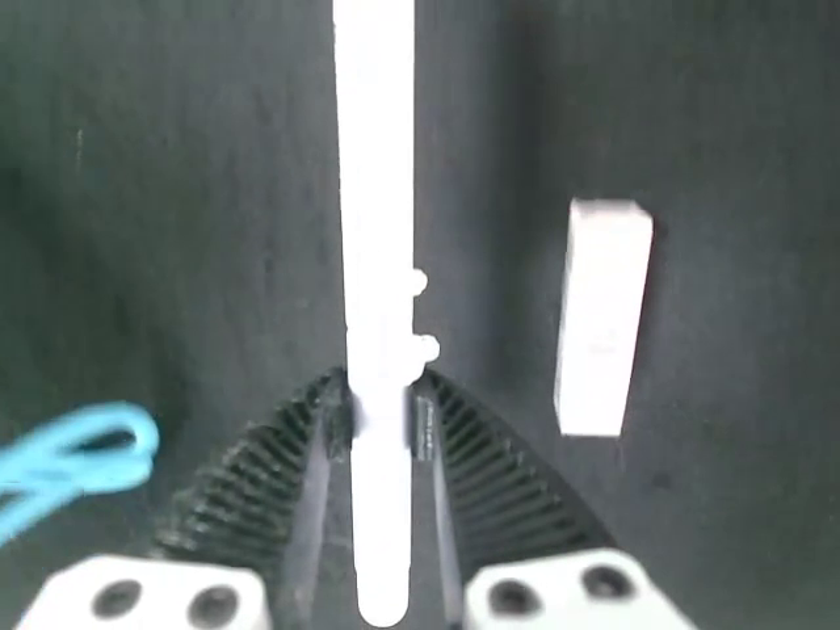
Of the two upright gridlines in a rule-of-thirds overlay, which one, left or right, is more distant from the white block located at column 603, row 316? left
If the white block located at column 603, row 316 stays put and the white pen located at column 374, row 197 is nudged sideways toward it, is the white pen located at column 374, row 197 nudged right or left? right
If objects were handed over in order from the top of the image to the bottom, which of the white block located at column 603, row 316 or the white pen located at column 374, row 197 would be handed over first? the white pen
